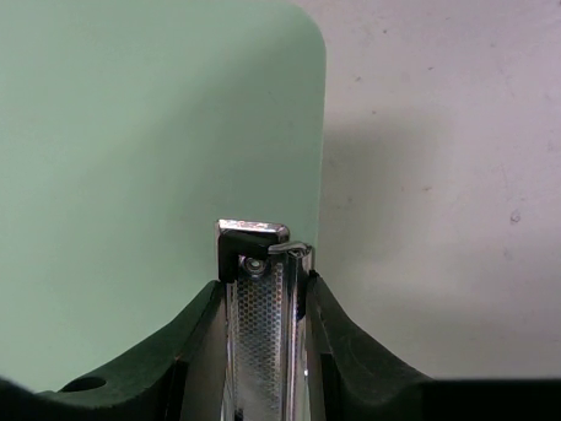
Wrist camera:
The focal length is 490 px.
Hey, which is nearer the camera, the surface at (502, 370) or the surface at (39, 173)? Answer in JSON.
Answer:
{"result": "surface at (39, 173)"}
The surface at (367, 133) from the surface at (487, 367), distance in inches? Answer in JSON.
Answer:
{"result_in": 4.0}
Could you estimate how much farther the surface at (367, 133) is from the camera than the surface at (274, 415) in inches? Answer in JSON.
Answer:
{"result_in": 1.4}
Give me the range from the camera to the surface at (559, 336). Report lengths in inches. Answer in JSON.
Answer:
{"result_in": 6.4}
Depth reading at the surface at (489, 168) in inches? Answer in JSON.
Answer:
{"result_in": 6.7}
Measure the surface at (559, 336) to the surface at (489, 168), straight line. Report lengths in inches. Answer in JSON.
Answer:
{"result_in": 2.5}
Let me check the distance from the surface at (274, 415) to the surface at (502, 370). Report lengths in inches. Answer in JSON.
Answer:
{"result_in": 3.4}
